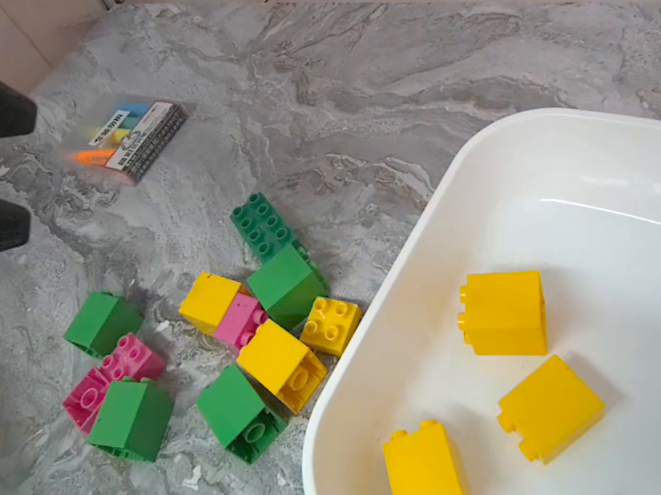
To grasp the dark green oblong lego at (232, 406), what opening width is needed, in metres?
Around 0.034 metres.
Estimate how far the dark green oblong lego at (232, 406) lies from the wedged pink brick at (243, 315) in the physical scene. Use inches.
Around 2.2 inches.
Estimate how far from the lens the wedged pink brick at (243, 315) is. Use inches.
Around 13.8 inches.
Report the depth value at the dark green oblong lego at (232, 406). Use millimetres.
Around 314 millimetres.
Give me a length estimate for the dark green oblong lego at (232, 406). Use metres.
Around 0.050 metres.
